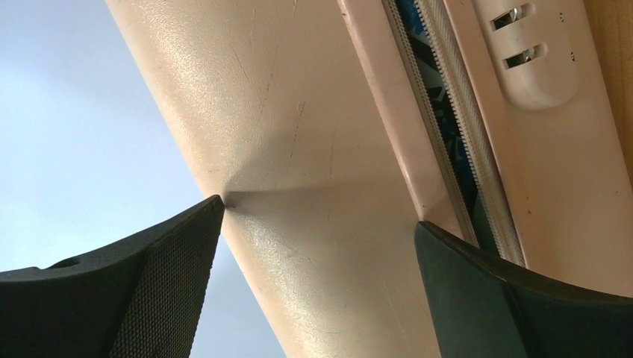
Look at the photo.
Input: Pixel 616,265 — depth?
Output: I'd estimate 13.8 cm.
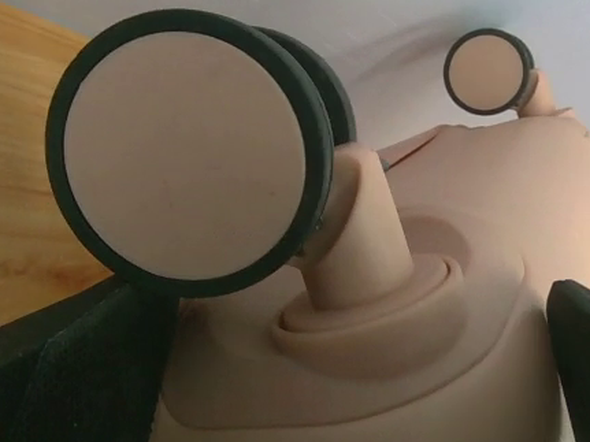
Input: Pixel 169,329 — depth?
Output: I'd estimate 13.3 cm.
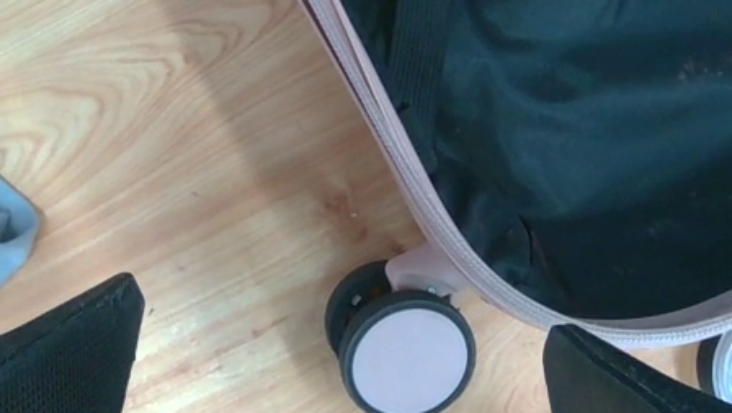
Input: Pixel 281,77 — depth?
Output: I'd estimate 32.4 cm.
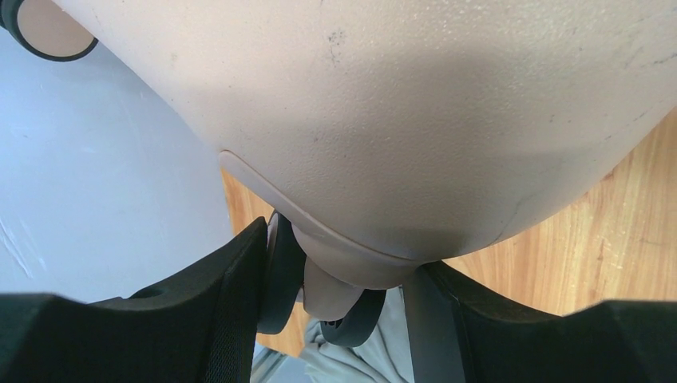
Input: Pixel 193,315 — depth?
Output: I'd estimate 6.3 cm.
